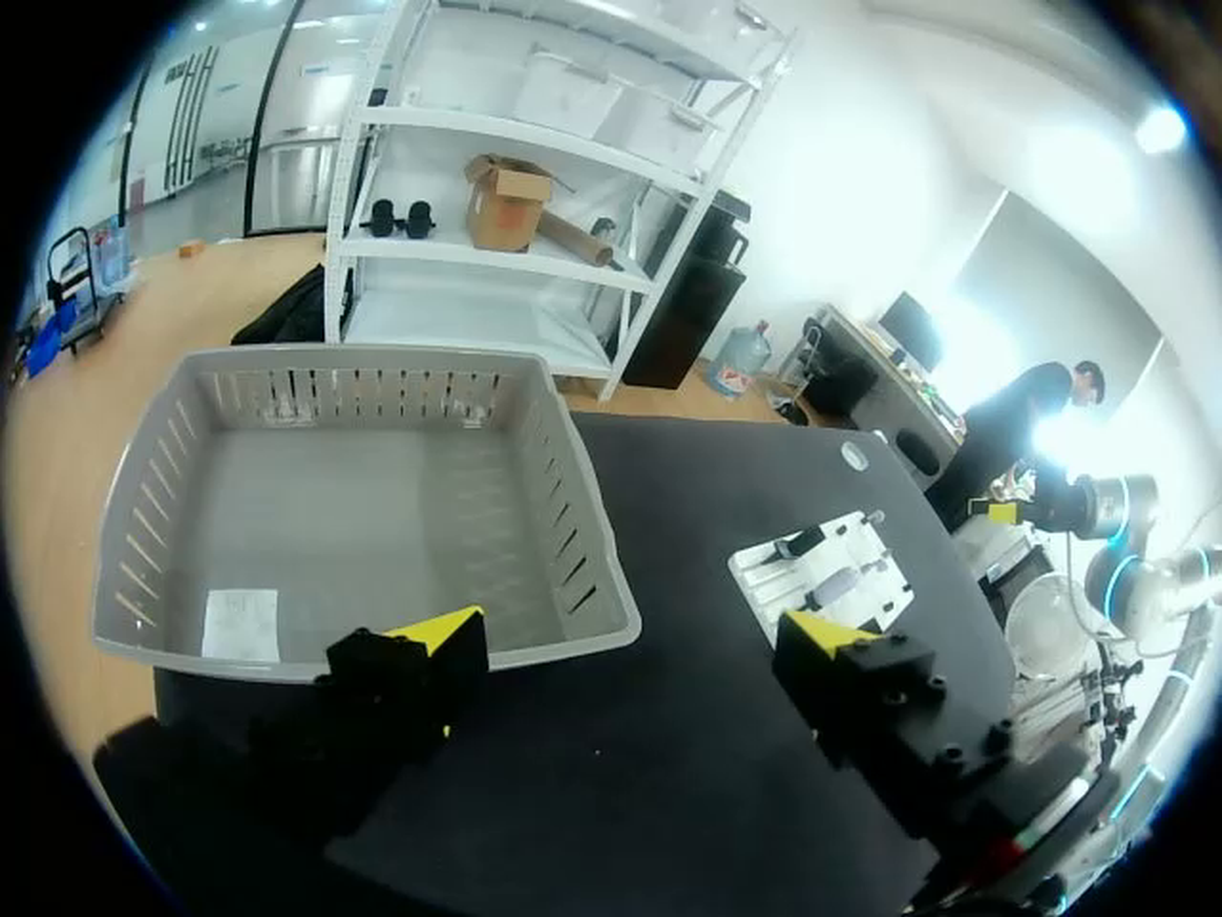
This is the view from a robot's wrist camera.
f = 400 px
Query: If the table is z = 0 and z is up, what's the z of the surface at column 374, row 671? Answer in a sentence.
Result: Its height is 17.1 centimeters.
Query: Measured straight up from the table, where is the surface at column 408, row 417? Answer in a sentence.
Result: It's 0.0 centimeters up.
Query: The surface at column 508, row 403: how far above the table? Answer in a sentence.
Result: Its height is 2.6 centimeters.
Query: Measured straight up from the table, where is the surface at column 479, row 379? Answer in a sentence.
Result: It's 4.6 centimeters up.
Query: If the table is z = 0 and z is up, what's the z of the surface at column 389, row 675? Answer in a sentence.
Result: Its height is 17.2 centimeters.
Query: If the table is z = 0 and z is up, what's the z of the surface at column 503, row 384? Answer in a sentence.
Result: Its height is 4.5 centimeters.
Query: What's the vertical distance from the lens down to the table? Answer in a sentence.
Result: The camera is at 25.9 centimeters.
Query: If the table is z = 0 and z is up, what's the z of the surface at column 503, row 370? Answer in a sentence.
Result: It's 5.8 centimeters up.
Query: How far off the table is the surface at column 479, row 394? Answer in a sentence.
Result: It's 3.2 centimeters up.
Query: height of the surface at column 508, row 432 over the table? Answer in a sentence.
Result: Its height is 0.0 centimeters.
